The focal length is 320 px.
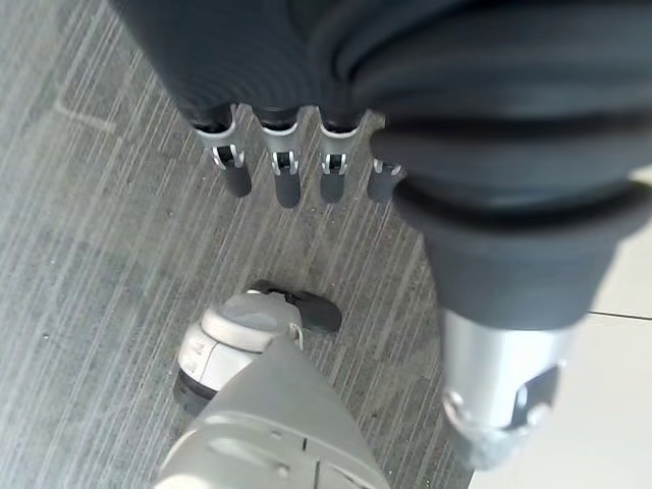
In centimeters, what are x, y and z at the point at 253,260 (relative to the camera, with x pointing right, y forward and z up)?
(-16.2, 64.2, 0.3)

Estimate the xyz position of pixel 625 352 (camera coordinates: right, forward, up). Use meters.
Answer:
(0.425, 0.463, -0.133)

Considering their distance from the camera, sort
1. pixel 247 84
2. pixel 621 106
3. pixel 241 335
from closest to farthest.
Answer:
pixel 621 106
pixel 247 84
pixel 241 335

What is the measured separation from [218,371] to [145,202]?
503 mm

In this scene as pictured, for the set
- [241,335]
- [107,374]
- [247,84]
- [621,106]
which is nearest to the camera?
[621,106]

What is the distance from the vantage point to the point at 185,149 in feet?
2.110

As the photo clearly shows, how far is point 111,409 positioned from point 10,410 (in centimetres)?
19.8

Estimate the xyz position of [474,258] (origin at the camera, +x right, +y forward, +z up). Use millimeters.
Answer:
(28, 64, 1)

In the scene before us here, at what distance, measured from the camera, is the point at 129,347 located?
24.63 inches

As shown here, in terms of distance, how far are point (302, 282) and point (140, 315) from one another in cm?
32.2

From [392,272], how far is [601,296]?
13.87 inches

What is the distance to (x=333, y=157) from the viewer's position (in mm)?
165

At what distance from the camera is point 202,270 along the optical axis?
636mm

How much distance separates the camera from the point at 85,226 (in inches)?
24.73

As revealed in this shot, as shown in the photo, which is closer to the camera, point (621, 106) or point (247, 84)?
point (621, 106)

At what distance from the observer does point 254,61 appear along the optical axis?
0.230ft

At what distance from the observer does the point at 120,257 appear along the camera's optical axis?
0.630 meters

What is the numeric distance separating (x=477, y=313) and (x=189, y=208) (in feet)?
2.170

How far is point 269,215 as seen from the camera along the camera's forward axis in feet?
2.124

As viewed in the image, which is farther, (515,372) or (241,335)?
(241,335)

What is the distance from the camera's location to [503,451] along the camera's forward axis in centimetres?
10.7

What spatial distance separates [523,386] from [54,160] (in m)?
0.844

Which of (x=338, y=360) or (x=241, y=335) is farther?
(x=338, y=360)
